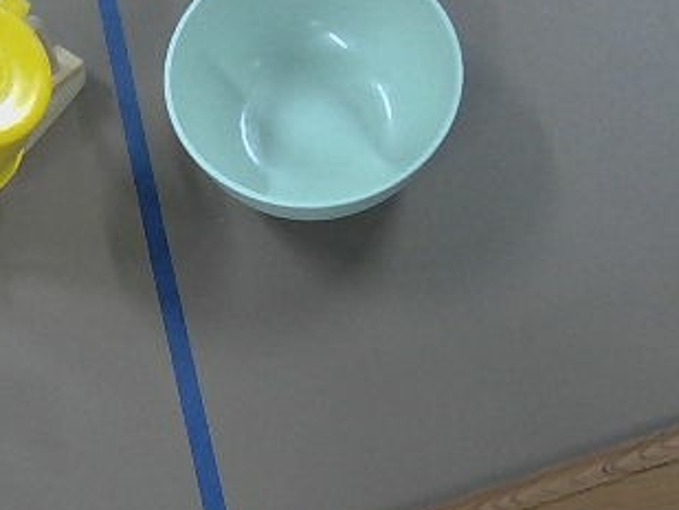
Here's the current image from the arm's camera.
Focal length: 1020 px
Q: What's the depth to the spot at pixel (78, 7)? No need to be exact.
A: 55 cm.
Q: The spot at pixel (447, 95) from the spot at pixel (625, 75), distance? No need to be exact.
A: 12 cm.
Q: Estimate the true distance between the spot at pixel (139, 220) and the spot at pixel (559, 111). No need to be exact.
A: 22 cm.
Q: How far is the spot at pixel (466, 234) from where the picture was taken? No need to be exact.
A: 50 cm.
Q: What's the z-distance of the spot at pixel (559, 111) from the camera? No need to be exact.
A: 53 cm.
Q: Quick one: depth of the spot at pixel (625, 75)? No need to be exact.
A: 54 cm.
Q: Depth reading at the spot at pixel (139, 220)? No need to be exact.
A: 50 cm.
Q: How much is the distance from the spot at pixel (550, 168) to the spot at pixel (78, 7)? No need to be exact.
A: 26 cm.
